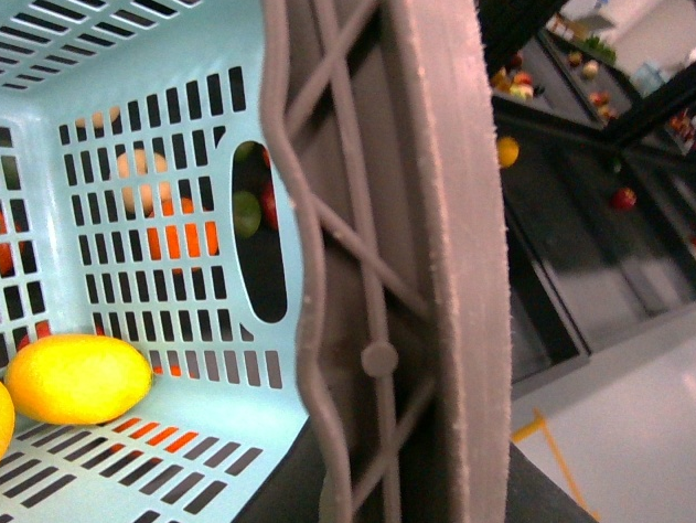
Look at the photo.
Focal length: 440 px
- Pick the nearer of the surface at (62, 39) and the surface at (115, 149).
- When the surface at (62, 39) and the surface at (115, 149) are compared by distance to the camera, the closer is the surface at (62, 39).
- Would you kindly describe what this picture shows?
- A large brownish-grey gripper finger is seen close up in front of a light blue plastic basket with a yellow oval item inside, with dark trays and colourful round items in the background.
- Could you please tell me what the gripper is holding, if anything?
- The gripper does not appear to be holding anything.
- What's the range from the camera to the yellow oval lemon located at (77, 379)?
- The camera sees the yellow oval lemon located at (77, 379) at a depth of 259 millimetres.
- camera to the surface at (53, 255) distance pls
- Relative to the camera, the surface at (53, 255) sits at a depth of 299 millimetres.
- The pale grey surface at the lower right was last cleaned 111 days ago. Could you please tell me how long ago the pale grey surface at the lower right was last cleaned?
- 111 days ago
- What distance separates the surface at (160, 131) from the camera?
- The camera sees the surface at (160, 131) at a depth of 260 millimetres.
